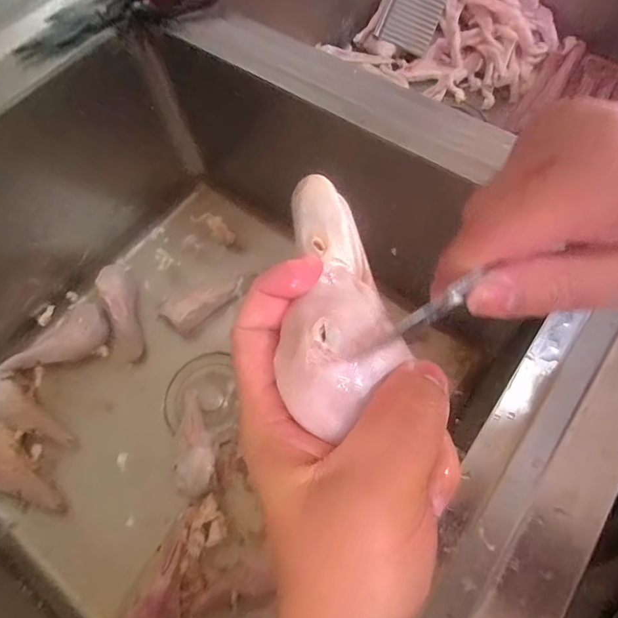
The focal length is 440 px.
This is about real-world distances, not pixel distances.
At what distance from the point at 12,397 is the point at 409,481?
553 millimetres

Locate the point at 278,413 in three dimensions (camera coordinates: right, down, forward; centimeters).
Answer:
(-1.1, 3.8, 15.9)

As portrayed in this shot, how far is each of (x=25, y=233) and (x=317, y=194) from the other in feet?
1.57

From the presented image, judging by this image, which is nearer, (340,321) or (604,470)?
(340,321)

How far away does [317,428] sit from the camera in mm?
151

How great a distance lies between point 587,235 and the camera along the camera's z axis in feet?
0.46

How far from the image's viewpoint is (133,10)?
1.502ft

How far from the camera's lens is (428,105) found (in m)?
0.38

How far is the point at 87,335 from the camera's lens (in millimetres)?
555

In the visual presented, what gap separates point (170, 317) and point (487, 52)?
65.2 cm

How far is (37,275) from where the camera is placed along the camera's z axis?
573 mm

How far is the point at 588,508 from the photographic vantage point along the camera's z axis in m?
0.23

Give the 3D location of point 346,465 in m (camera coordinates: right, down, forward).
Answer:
(0.012, 0.048, 0.134)

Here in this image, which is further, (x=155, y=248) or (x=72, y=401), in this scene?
(x=155, y=248)

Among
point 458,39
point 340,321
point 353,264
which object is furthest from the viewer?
point 458,39

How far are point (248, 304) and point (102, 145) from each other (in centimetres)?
48.0

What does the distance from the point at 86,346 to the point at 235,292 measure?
18.9cm

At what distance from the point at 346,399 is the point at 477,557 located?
146mm

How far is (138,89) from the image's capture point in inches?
20.65

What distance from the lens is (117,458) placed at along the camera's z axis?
0.49m

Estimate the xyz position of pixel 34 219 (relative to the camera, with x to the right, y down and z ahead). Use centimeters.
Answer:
(-32.1, -10.5, 53.9)

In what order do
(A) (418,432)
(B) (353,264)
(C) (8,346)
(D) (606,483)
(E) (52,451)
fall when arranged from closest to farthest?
(A) (418,432) < (B) (353,264) < (D) (606,483) < (E) (52,451) < (C) (8,346)
